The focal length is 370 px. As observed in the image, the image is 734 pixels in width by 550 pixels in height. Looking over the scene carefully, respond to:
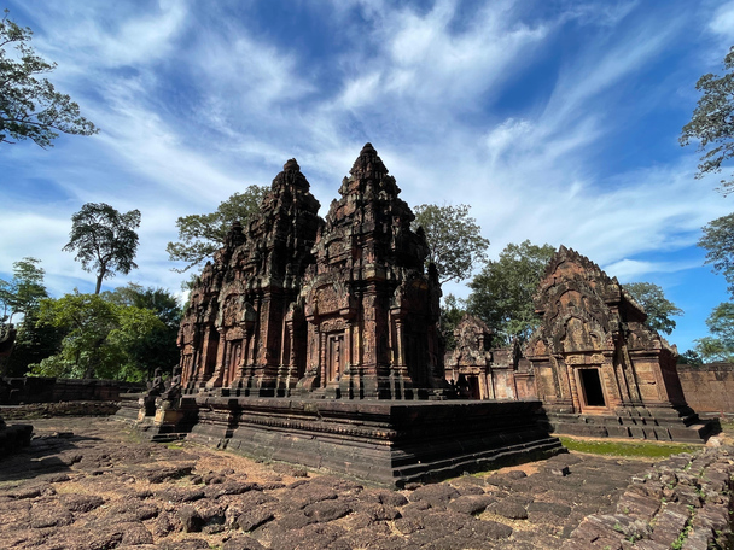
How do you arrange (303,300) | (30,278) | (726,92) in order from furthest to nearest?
(30,278) → (726,92) → (303,300)

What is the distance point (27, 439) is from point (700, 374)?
95.5 feet

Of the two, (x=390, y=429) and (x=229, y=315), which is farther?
(x=229, y=315)

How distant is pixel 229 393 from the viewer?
1160 cm

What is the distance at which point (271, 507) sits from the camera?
13.8 ft

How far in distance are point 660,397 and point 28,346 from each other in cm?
3794

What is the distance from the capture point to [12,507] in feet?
13.2

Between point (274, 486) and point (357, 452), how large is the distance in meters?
1.43

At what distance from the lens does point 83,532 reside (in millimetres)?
3364

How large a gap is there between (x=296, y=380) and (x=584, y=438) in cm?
924

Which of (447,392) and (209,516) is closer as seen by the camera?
(209,516)

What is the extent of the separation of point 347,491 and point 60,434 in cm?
1004

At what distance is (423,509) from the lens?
14.0ft

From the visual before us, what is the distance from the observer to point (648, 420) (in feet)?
39.5

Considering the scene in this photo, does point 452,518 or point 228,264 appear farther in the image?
point 228,264

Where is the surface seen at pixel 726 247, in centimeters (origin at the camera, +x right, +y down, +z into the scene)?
(3244, -236, 3585)

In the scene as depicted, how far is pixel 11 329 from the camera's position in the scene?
25.6ft

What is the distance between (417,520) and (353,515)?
695 millimetres

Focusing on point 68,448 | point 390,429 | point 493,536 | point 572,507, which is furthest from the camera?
point 68,448

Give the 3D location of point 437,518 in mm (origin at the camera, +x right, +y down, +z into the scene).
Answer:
(744, 2620, 3975)

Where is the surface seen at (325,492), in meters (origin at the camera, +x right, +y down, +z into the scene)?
(-0.56, 2.88, 4.81)

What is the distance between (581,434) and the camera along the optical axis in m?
12.5

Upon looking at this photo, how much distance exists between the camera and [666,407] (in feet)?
39.9
